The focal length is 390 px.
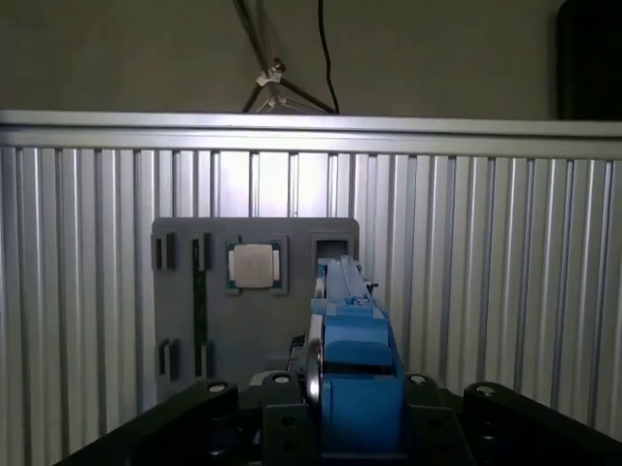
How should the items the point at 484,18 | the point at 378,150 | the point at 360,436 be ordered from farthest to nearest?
the point at 484,18
the point at 378,150
the point at 360,436

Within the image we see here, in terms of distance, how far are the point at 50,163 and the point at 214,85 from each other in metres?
0.850

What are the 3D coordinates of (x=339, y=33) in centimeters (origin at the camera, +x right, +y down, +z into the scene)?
(8.7, -61.0, 113.7)

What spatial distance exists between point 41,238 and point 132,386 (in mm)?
178

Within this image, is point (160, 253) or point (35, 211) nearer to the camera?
point (160, 253)

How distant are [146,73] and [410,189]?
1059 mm

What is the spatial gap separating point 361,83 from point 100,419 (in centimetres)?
105.4

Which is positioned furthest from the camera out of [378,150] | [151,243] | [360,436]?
[378,150]

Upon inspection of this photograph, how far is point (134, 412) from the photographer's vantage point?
15.57 inches

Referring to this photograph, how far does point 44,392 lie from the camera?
1.297ft

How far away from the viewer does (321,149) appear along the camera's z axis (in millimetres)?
383

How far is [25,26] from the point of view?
1149 millimetres

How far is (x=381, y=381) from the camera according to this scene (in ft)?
0.355

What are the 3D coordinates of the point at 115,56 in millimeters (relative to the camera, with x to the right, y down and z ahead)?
(-586, -546, 1143)

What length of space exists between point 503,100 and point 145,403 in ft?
3.961

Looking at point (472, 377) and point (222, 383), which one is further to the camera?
point (472, 377)

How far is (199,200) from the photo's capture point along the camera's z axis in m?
0.384

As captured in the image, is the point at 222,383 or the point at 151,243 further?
the point at 151,243

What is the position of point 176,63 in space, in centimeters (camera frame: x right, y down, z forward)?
(-40.0, -52.3, 114.2)

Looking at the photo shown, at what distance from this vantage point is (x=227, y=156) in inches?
15.09

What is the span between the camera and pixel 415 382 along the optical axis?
4.50 inches

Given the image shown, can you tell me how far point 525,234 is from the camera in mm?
389

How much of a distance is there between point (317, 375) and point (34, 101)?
55.59 inches
